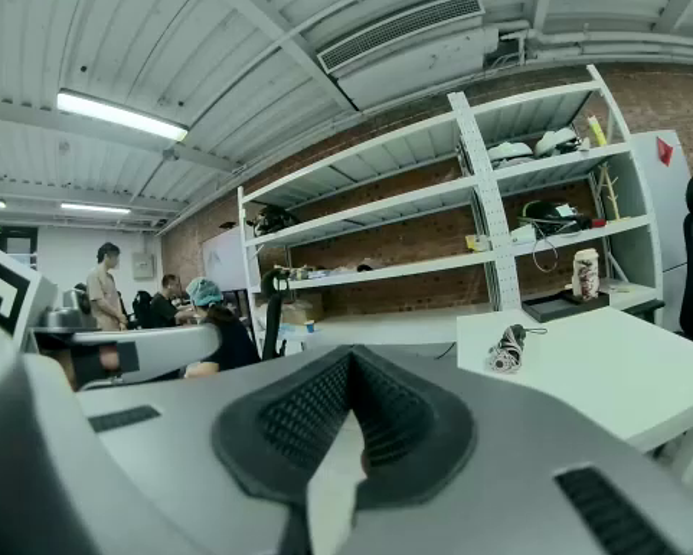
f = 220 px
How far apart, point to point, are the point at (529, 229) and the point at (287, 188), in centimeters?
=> 180.4 cm.
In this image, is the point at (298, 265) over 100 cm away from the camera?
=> Yes.
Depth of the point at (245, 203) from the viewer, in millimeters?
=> 1922 mm.
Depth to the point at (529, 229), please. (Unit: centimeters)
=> 93.2 cm.
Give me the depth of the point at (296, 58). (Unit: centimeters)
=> 112.9 cm.
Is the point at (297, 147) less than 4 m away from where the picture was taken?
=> Yes.
